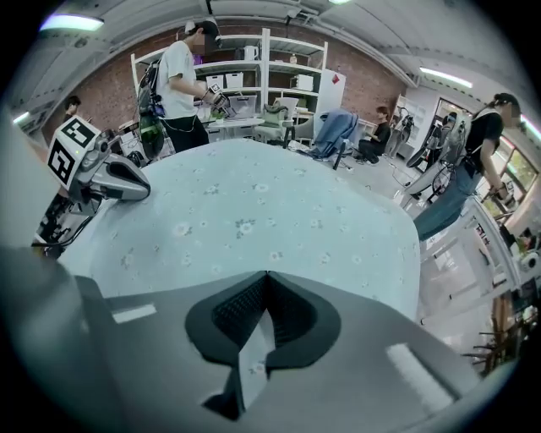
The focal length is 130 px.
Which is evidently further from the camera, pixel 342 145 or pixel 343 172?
pixel 343 172

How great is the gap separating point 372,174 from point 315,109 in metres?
1.559

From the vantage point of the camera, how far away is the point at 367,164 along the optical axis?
83.21 inches

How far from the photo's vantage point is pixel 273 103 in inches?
69.95

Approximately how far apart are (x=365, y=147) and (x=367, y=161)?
0.909 feet

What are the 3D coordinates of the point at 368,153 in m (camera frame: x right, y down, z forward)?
(1.921, -1.165, 2.019)

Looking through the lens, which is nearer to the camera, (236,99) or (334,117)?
(334,117)

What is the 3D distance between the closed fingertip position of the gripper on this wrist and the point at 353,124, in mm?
1161

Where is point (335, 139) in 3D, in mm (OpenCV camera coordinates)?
(488, -553, 824)

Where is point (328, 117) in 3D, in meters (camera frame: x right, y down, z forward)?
(0.444, -0.728, 0.792)

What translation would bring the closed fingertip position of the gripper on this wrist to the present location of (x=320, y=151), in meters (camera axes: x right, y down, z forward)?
(0.410, -0.538, 0.815)

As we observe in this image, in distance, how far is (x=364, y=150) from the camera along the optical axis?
2.051m

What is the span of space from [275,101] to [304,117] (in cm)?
63.3

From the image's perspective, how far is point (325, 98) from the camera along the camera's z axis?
1802mm

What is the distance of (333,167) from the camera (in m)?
0.905

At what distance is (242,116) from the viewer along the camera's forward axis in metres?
1.801

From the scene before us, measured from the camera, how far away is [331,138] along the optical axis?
83.4 cm

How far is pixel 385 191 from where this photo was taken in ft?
5.002

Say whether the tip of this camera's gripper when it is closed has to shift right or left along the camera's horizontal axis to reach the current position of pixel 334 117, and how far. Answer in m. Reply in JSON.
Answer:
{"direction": "right", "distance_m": 0.490}

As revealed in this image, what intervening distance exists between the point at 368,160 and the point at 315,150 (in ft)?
6.647

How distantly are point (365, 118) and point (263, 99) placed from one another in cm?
327.5

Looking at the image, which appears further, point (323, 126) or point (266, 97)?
point (266, 97)

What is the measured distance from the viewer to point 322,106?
75.20 inches

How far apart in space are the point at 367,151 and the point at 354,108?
1757 mm
